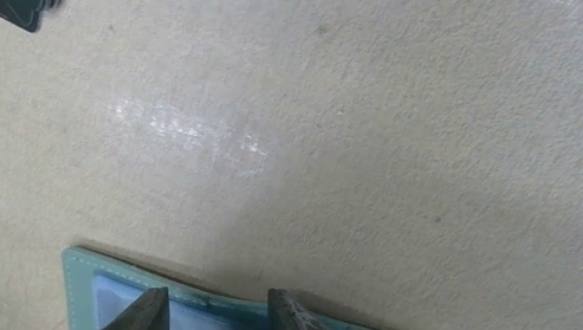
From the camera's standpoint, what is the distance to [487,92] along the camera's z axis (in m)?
0.13

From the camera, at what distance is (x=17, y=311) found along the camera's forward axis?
0.633 ft

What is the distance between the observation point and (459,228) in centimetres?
13.7

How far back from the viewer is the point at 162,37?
5.67 inches

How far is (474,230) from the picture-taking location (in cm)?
13.6

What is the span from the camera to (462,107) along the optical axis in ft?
0.42

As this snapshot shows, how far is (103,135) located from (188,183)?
32 millimetres

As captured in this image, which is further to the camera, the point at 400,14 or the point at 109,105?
the point at 109,105

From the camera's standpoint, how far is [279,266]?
0.506ft

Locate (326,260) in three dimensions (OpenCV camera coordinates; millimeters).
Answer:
(10, 28, 150)

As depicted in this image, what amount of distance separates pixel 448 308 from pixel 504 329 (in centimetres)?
1.5

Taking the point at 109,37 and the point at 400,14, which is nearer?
the point at 400,14

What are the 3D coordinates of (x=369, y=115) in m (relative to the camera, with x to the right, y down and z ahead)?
(0.019, -0.012, 0.135)

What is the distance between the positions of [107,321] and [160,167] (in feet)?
0.19

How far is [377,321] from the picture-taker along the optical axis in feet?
0.49

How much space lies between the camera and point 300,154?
0.469 ft

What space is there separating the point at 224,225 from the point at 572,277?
9.3 cm

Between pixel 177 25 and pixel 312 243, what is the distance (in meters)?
0.07

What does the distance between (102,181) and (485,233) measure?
0.376 ft

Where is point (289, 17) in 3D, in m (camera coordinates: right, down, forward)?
(-0.001, -0.037, 0.134)

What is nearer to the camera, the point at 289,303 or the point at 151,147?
the point at 289,303
